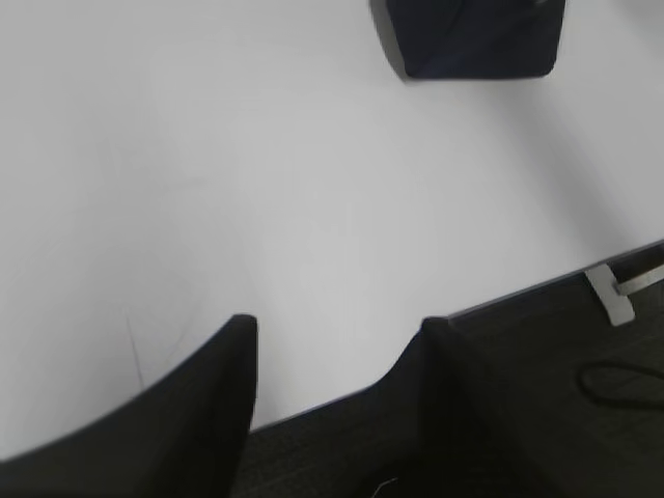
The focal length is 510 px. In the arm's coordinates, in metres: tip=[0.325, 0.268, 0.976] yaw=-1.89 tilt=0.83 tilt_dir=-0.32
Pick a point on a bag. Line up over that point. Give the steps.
Bag: at (448, 38)
Going straight down, the gripper lands at: (328, 474)
Offset right in the picture ≈ 0.092 m
Offset up in the picture ≈ 0.307 m
Picture right, in the arm's axes = (cos(yaw), sin(yaw)) = (cos(-1.89), sin(-1.89)) = (-0.314, -0.949)
Picture up, in the arm's axes = (-sin(yaw), cos(yaw)) = (0.949, -0.314)
Move = offset right × picture right + offset up × picture up = 0.092 × (-0.314, -0.949) + 0.307 × (0.949, -0.314) = (0.262, -0.184) m
Goal = tip + move = (0.325, 0.268) + (0.262, -0.184) = (0.587, 0.084) m
Length of the move = √(0.262² + (-0.184)²) = 0.320 m
Lined up to begin with (within 0.02 m)? 0.320 ≥ 0.02, so no
